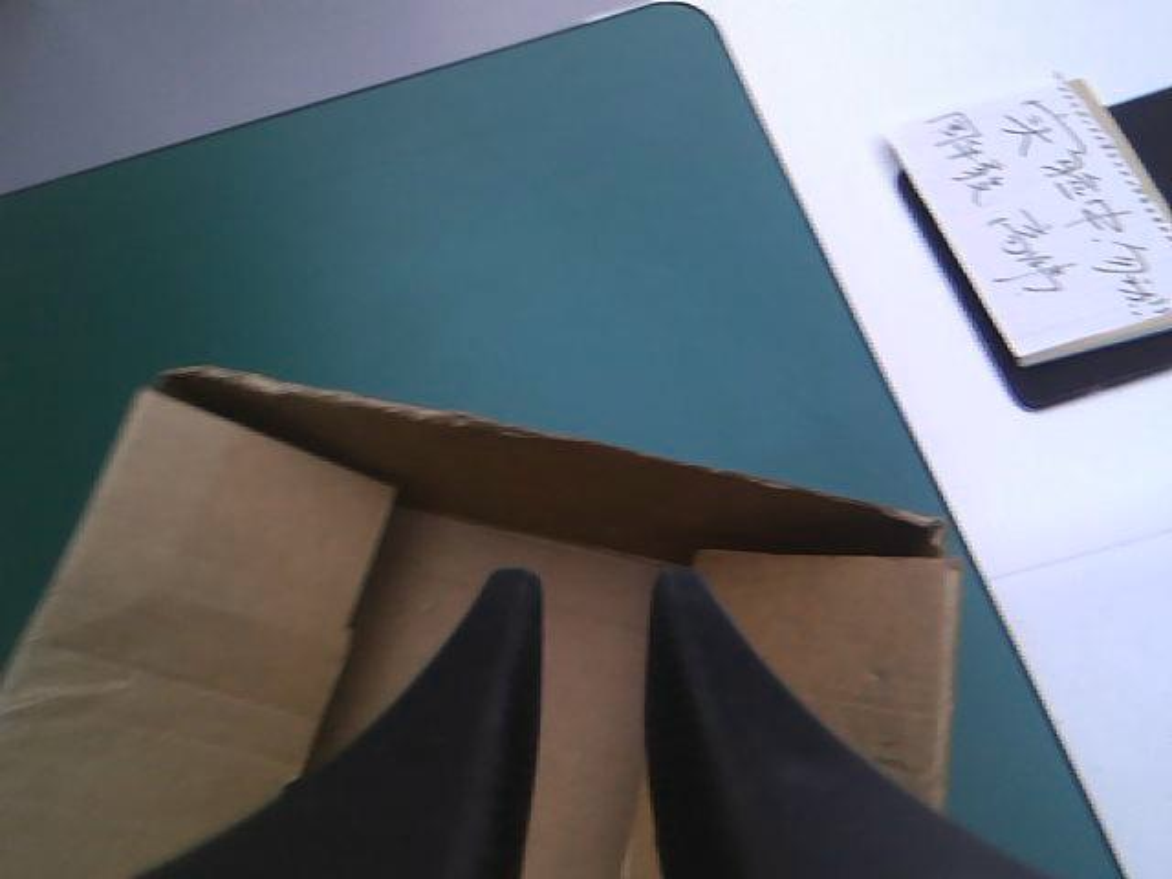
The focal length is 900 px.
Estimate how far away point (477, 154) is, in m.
0.509
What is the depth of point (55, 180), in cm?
55.2
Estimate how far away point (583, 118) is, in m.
0.508
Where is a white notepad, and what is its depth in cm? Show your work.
Pixel: (1035, 193)
Opposite edges: (963, 271), (1141, 165)
Apparent size = √((1141 − 963)² + (271 − 165)²) = 207 px
Physical size ≈ 10.5 cm
Distance = focal length × physical size / apparent size = 900 × 10.5 / 207 = 45.7 cm
